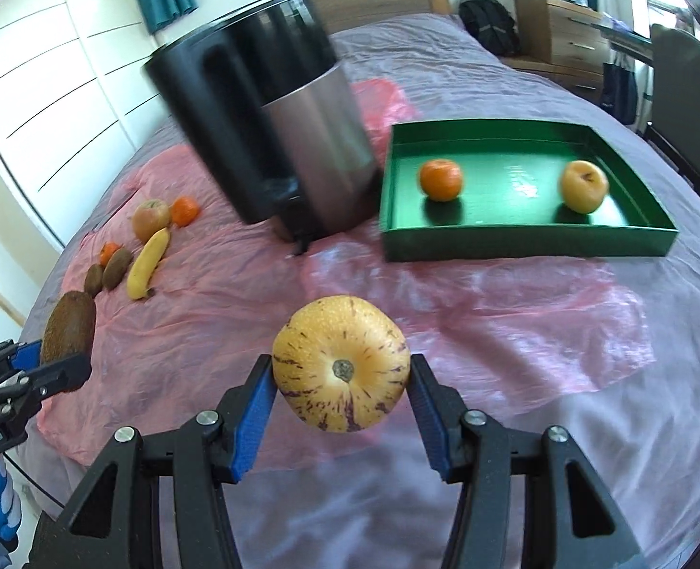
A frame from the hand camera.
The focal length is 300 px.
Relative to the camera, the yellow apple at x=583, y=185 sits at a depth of 192 mm.
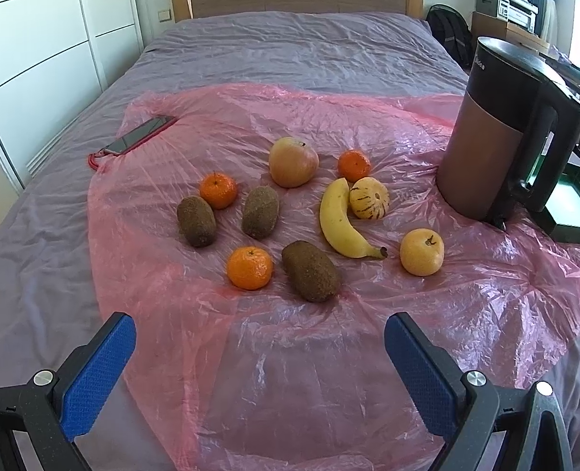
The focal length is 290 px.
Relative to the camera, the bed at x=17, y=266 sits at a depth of 274 mm.
